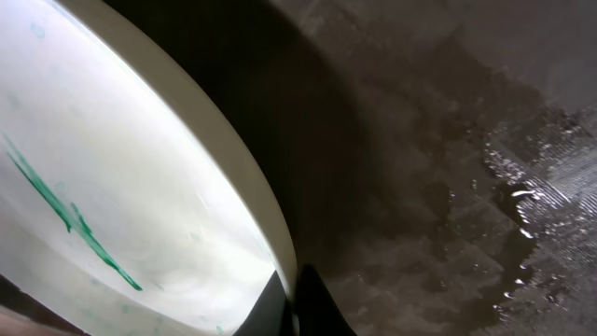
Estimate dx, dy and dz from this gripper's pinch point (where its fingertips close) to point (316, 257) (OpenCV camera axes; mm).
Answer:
(8, -2, 15)

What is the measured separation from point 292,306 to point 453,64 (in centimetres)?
6.5

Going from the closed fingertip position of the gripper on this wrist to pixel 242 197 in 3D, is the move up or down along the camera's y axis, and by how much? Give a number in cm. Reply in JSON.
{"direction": "up", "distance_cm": 2.8}

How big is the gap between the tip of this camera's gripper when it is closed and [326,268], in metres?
0.021

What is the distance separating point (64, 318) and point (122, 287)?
0.039 meters

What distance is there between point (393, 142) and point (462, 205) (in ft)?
0.086

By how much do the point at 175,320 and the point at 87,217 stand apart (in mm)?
68

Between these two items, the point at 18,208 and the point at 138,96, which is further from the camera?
the point at 18,208

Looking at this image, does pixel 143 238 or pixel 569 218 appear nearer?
pixel 569 218

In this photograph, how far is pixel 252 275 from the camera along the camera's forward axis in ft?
0.372

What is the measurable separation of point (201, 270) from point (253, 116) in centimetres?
7.6

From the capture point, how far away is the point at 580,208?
0.071m

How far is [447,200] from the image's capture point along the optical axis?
8.1cm

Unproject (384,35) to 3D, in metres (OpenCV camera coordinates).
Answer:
(0.019, -0.028, 0.064)

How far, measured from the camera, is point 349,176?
0.086 metres

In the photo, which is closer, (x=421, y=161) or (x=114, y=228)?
(x=421, y=161)

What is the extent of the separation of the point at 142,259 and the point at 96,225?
26mm

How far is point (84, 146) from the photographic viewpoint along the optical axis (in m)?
0.109

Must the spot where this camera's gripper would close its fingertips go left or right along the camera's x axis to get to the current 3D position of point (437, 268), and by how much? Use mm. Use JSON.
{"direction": "right", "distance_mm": 45}

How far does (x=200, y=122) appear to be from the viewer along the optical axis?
0.067m

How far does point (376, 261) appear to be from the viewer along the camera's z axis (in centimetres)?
10.2

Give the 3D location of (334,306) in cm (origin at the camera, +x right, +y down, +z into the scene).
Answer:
(0.8, 3.1, 6.6)

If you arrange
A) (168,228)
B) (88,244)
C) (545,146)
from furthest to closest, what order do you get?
(88,244), (168,228), (545,146)

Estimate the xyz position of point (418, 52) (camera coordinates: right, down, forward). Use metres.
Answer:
(0.026, -0.024, 0.064)

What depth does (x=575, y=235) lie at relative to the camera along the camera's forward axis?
75 mm

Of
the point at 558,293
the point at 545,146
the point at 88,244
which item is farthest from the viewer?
the point at 88,244

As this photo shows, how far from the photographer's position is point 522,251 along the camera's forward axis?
83 mm
